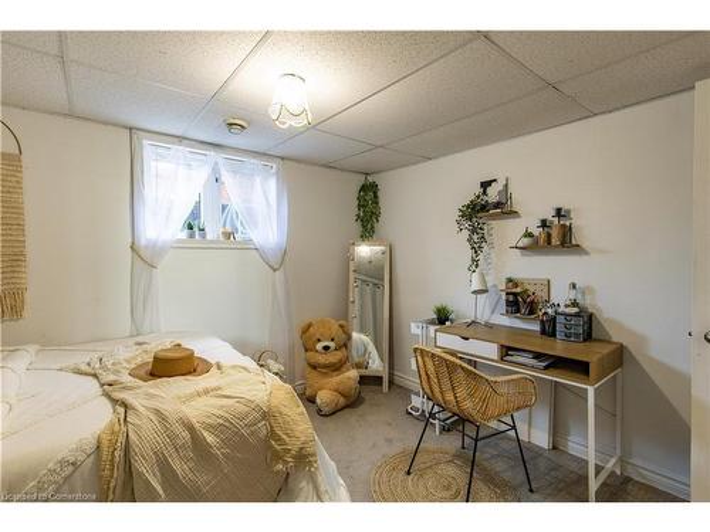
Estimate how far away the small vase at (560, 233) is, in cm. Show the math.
Edge pixels: (560, 223), (557, 246)
Physical span ≈ 15.3 cm
Span in the image = sqrt((560 - 557)^2 + (246 - 223)^2) = 23 px
Focal length ≈ 330 px
Depth = focal length * physical span / span in the image = 330 * 15.3 / 23 = 219.5 cm
